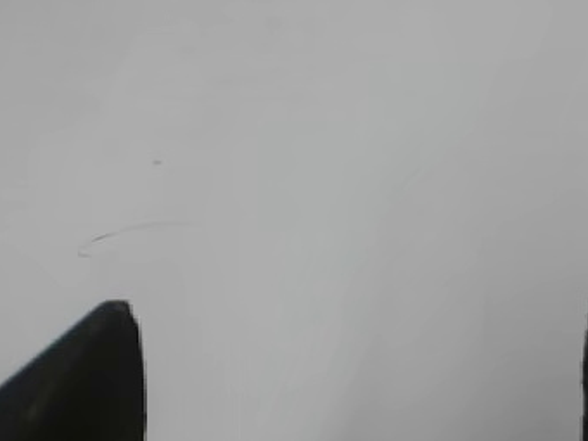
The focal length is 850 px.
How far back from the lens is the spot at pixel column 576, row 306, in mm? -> 356
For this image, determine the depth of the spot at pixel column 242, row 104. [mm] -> 426
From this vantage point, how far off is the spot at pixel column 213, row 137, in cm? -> 41.6
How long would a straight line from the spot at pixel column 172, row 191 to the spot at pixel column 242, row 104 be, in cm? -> 6.0
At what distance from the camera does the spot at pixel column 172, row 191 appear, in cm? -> 40.1
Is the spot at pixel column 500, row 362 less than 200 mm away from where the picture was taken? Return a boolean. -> false
